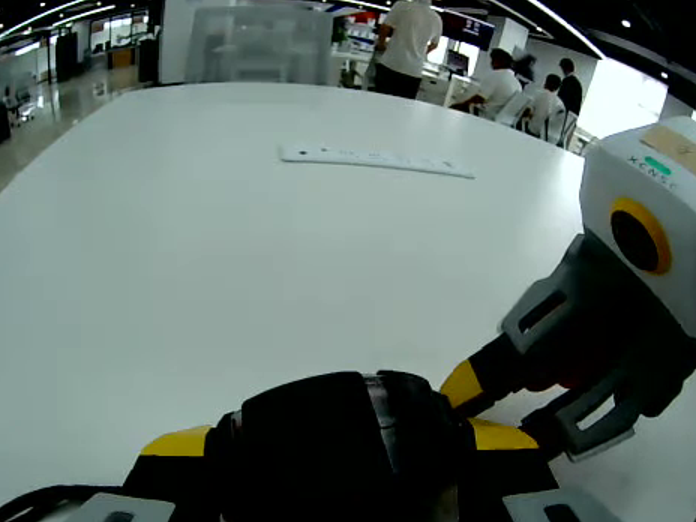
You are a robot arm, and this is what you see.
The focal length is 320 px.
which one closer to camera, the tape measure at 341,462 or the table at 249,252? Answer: The tape measure is closer to the camera.
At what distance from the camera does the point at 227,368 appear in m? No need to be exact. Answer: The depth is 0.16 metres.
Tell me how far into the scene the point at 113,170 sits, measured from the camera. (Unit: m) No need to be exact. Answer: I'd estimate 0.31 metres.
